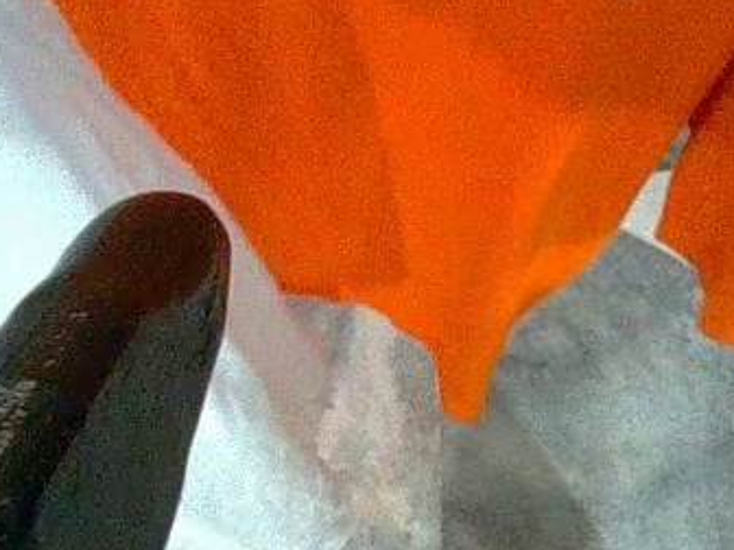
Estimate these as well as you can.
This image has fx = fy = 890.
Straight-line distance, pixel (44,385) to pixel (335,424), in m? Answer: ~0.711 m.
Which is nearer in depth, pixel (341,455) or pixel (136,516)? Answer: Pixel (136,516).
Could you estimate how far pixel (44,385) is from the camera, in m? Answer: ~0.068 m.
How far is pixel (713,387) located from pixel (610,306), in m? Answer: ~0.116 m.
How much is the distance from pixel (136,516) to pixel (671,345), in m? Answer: ~0.780 m.
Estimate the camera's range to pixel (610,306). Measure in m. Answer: ~0.813 m.
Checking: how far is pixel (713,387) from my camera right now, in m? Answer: ~0.783 m.
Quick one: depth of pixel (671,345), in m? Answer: ~0.799 m.
